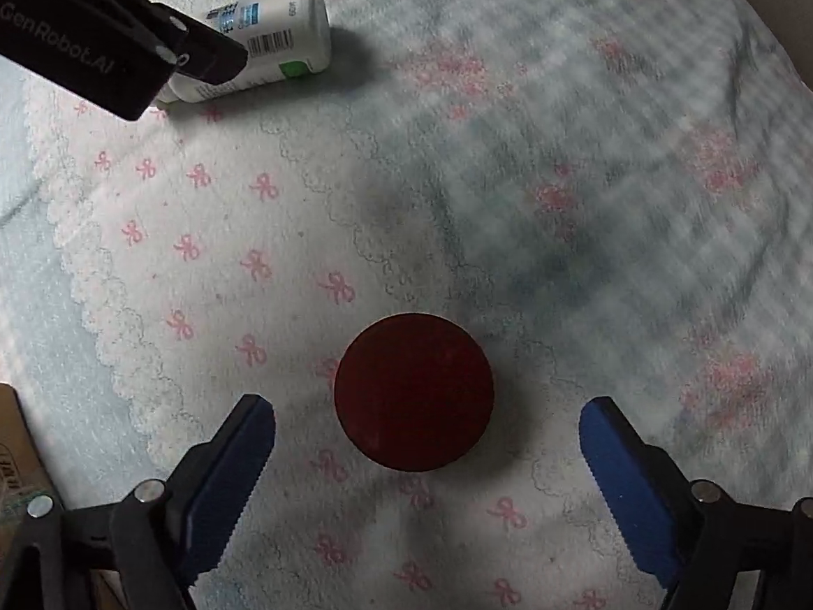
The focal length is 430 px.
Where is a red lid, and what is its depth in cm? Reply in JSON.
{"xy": [413, 381], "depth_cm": 13.4}
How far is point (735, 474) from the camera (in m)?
0.144
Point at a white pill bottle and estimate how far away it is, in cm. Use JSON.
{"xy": [281, 28], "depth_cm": 16.3}
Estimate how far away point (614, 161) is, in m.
0.182
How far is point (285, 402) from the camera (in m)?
0.170
